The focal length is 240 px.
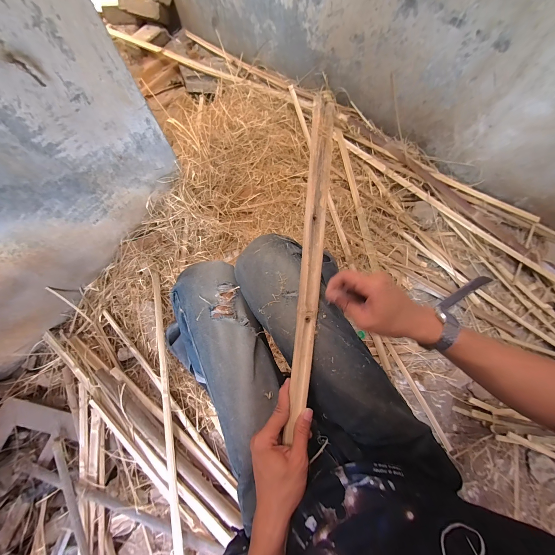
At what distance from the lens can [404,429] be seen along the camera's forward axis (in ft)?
1.249

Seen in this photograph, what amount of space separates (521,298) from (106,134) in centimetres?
139.3

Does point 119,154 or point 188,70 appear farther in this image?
point 188,70

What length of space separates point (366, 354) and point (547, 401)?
21.2cm

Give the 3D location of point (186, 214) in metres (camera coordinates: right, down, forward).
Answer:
(-0.329, -0.226, 0.853)

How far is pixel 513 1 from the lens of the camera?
57.7 cm

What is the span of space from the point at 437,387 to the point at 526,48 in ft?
3.210

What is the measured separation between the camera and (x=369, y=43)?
0.817 m

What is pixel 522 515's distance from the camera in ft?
2.215

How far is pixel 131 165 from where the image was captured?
2.355 feet

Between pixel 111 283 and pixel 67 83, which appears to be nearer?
pixel 67 83

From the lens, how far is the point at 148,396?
765mm

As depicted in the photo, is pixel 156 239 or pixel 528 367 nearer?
pixel 528 367

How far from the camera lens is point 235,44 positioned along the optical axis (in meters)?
1.145

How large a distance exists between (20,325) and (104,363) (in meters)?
0.276

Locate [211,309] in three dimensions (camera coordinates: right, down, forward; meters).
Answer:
(-0.105, 0.050, 0.376)

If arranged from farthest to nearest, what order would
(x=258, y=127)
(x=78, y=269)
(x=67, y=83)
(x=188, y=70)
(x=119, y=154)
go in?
(x=188, y=70) → (x=258, y=127) → (x=78, y=269) → (x=119, y=154) → (x=67, y=83)

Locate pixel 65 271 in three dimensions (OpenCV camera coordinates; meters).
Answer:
(-0.684, -0.020, 0.761)

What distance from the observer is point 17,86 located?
0.444m

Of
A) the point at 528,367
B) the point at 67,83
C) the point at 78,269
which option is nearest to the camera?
the point at 528,367

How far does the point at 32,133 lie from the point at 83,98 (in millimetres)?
133

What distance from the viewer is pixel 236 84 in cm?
95.3

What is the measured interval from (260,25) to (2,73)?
3.337 ft
